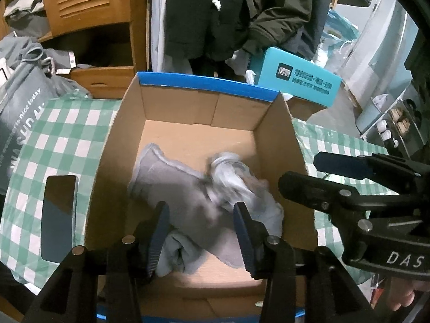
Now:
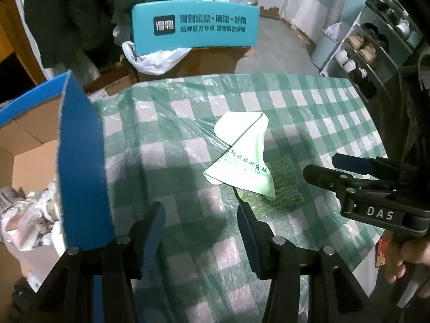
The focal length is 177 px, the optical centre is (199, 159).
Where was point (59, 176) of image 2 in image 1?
[303, 157]
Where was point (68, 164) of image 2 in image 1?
[294, 152]
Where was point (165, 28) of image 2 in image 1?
[283, 74]
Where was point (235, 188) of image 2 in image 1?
hidden
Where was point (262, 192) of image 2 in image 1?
hidden
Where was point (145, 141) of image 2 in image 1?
hidden
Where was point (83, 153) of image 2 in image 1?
[280, 149]
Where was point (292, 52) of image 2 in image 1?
[342, 113]
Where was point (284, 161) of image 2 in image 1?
hidden
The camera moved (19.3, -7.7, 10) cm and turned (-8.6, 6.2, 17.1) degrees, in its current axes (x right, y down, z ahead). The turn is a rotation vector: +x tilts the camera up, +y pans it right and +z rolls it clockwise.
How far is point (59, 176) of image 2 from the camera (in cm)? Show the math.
Same point in image 1: (303, 157)
Lens distortion: too large to triangulate
Depth: about 9.6 cm
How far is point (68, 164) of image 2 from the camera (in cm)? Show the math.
Same point in image 1: (294, 152)
Lens distortion: too large to triangulate
Depth: about 11.3 cm
